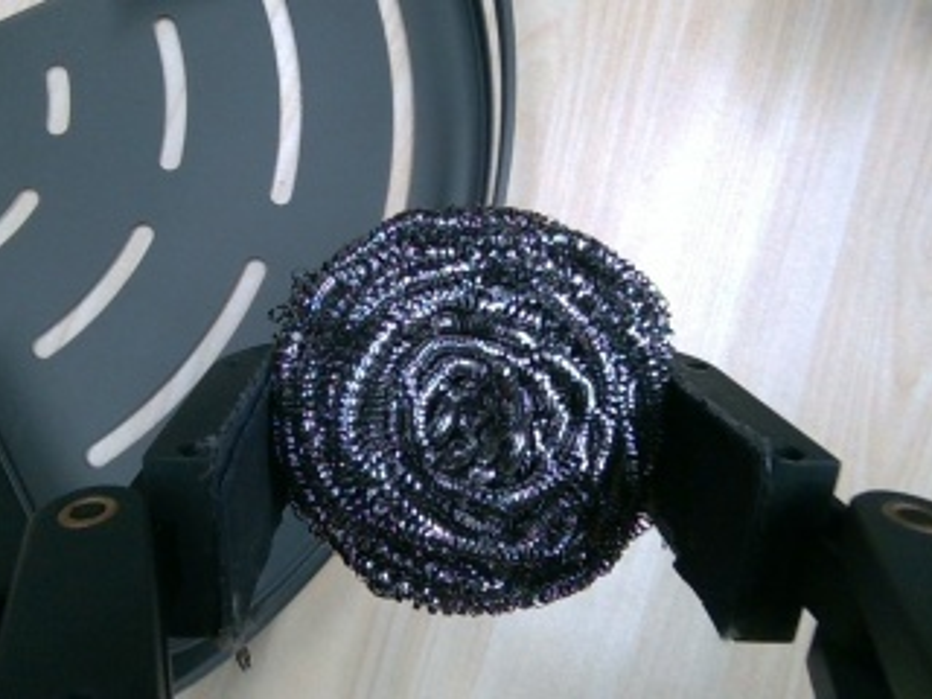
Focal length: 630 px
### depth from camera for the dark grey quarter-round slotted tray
20.8 centimetres

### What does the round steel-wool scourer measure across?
5.3 centimetres

